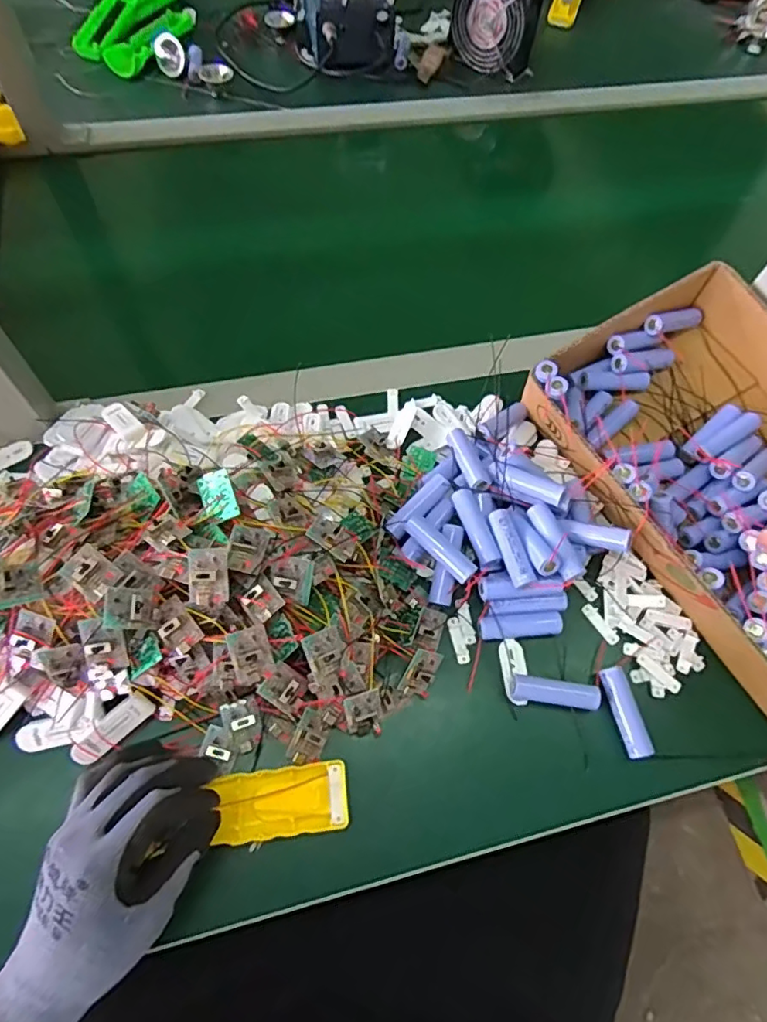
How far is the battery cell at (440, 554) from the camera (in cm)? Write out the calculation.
Opposite edges: (408, 518), (471, 578)
True size ≈ 7.3 cm
Size in the image = sqrt((471 - 408)^2 + (578 - 518)^2) = 87 px
Focal length ≈ 570 px
Distance from the camera = focal length * true size / size in the image = 570 * 7.3 / 87 = 47.8 cm
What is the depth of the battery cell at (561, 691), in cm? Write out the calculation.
Opposite edges: (511, 687), (601, 698)
True size ≈ 7.1 cm
Size in the image = sqrt((601 - 511)^2 + (698 - 687)^2) = 91 px
Distance from the camera = focal length * true size / size in the image = 570 * 7.1 / 91 = 44.5 cm
